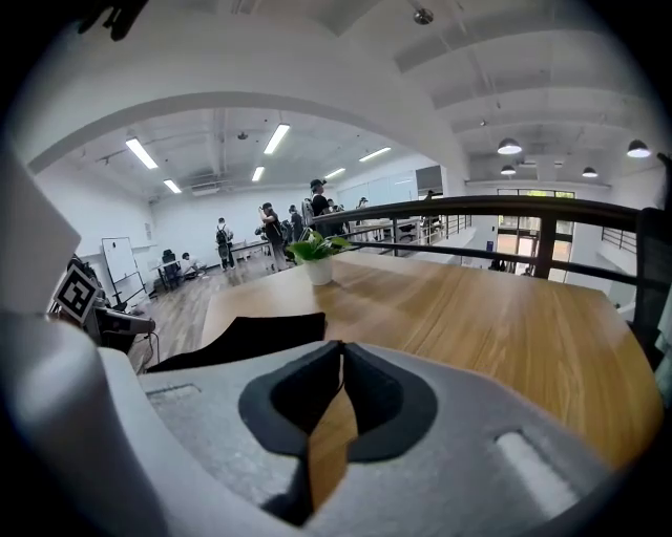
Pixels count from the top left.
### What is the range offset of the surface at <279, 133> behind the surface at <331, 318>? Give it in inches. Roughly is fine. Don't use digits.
seventy-nine inches

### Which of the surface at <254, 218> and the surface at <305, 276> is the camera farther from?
the surface at <254, 218>

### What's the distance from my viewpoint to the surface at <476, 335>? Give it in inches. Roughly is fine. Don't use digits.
nine inches

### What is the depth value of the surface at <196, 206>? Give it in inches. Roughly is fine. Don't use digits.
one hundred fifty-five inches

